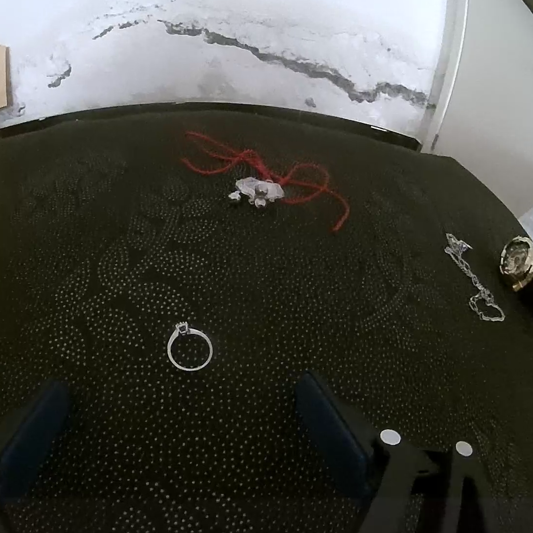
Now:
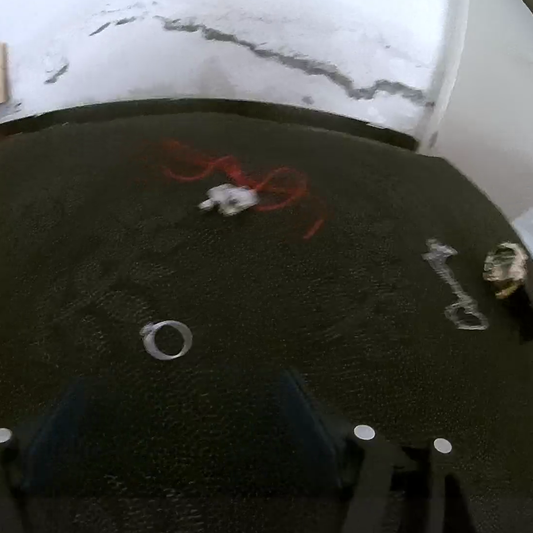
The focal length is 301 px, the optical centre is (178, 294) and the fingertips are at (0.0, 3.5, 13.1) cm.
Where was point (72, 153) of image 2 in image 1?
[87, 147]
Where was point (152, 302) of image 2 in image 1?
[186, 294]
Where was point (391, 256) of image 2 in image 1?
[414, 249]
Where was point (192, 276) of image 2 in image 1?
[223, 267]
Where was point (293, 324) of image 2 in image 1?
[328, 314]
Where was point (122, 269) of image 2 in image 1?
[148, 260]
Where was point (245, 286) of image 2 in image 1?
[277, 277]
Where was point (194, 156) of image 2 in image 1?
[215, 150]
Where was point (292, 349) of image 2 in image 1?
[326, 341]
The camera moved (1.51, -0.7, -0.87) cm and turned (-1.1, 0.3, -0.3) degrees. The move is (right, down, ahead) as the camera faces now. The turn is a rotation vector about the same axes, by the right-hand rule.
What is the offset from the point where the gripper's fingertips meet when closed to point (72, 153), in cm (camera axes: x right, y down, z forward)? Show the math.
Same point in image 1: (87, 147)
Lens distortion: noticeable, but triangulation still works here
Without the rotation = (87, 147) rotated by (1.1, -0.3, 0.3) degrees = (85, 139)
Shift in y = 139 − 153 = -14 px
Pixels from centre = 139 − 294 = -155 px
Depth = (focal length × move down − pixels from centre × move ahead) ÷ shift = (301 × (-0.7) − (-155) × (-0.87)) ÷ (-14) = (-210.7 − 134.85) ÷ (-14) = -345.55 ÷ (-14) = 24.7 cm
Right of the camera ≈ -10.0 cm
Down from the camera ≈ -13.2 cm
From the fingertips = (right, down, depth) − fingertips = (-10.0, -13.2, 24.7) − (0.0, 3.5, 13.1) = (-10.0, -16.7, 11.6) cm
If I closed now, would that point be between the fingertips? no
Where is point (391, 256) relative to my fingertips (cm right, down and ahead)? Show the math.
Same point in image 1: (414, 249)
Lens distortion: too large to triangulate
Estimated depth ≈ 17.3 cm
Right of the camera ≈ 15.1 cm
Down from the camera ≈ -2.7 cm
From the fingertips = (right, down, depth) − fingertips = (15.1, -2.7, 17.3) − (0.0, 3.5, 13.1) = (15.1, -6.2, 4.2) cm
If I closed now, would that point be between the fingertips? no
